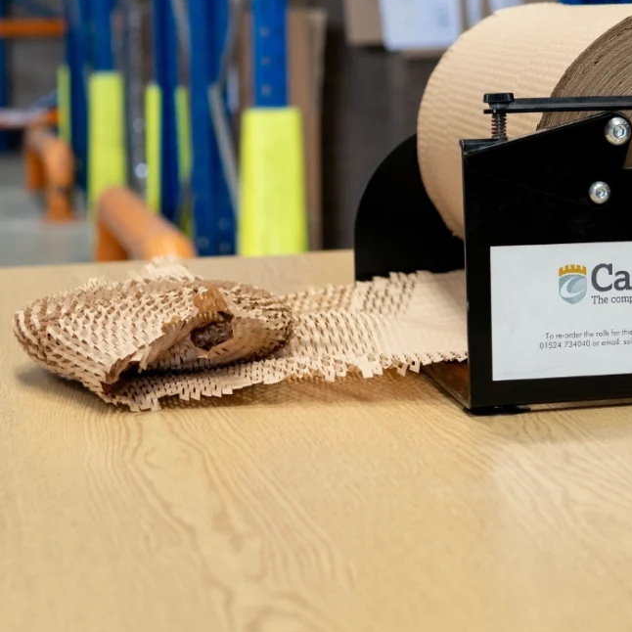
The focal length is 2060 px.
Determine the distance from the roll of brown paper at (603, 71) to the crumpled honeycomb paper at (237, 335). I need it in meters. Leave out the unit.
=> 0.39
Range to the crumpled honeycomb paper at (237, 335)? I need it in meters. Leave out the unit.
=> 1.80
